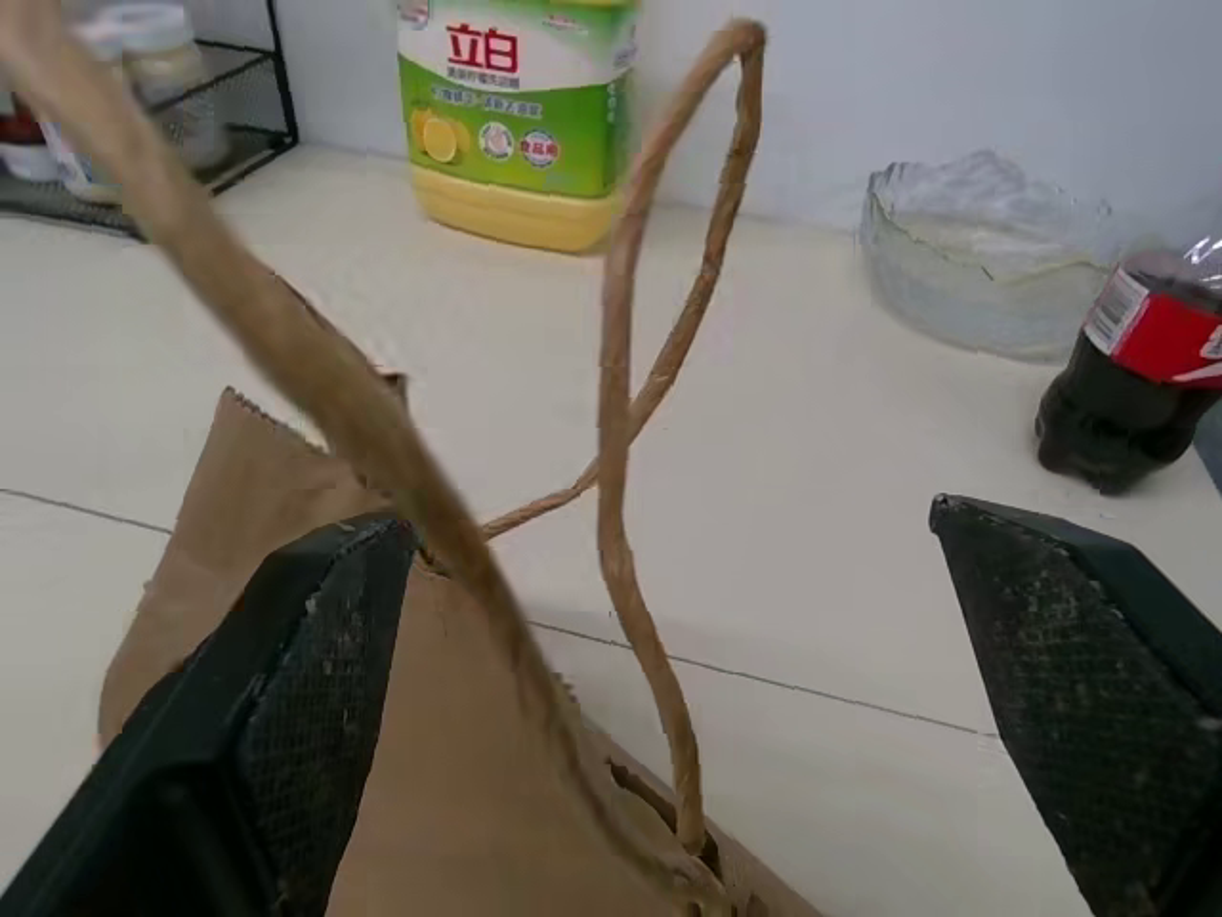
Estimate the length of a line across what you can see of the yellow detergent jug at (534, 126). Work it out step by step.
Actual size ≈ 13.8 cm
Edge pixels: (407, 126), (629, 126)
Apparent size = 629 − 407 = 222 px
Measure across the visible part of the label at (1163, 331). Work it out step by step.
Actual size ≈ 3.1 cm
Edge pixels: (1143, 374), (1179, 300)
Apparent size = √((1179 − 1143)² + (374 − 300)²) = 82 px
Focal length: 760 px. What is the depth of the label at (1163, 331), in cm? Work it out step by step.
Depth = focal length × actual size / apparent size = 760 × 3.1 / 82 = 28.7 cm
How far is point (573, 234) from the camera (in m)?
0.478
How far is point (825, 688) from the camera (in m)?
0.256
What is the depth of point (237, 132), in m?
0.585
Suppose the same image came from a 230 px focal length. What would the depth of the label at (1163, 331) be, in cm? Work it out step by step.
Depth = focal length × actual size / apparent size = 230 × 3.1 / 82 = 8.7 cm
